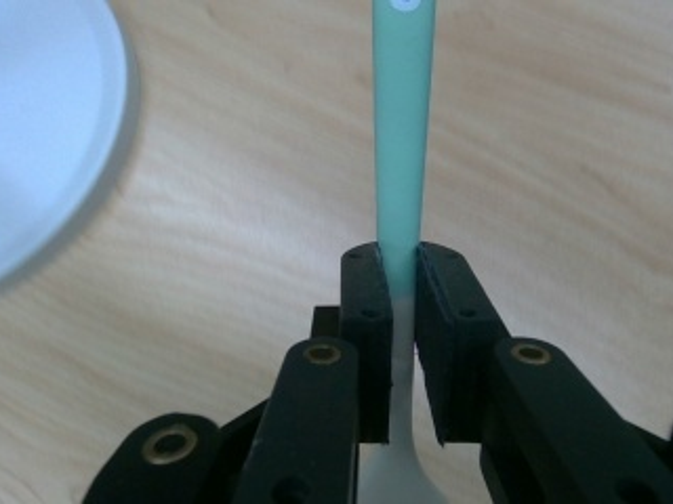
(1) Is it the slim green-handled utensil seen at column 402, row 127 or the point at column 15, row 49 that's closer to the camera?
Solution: slim green-handled utensil seen at column 402, row 127
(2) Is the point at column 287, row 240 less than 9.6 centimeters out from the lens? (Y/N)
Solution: N.
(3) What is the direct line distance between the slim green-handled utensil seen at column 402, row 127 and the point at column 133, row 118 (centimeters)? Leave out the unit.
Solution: 18.9
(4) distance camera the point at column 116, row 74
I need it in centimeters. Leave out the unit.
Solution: 22.8
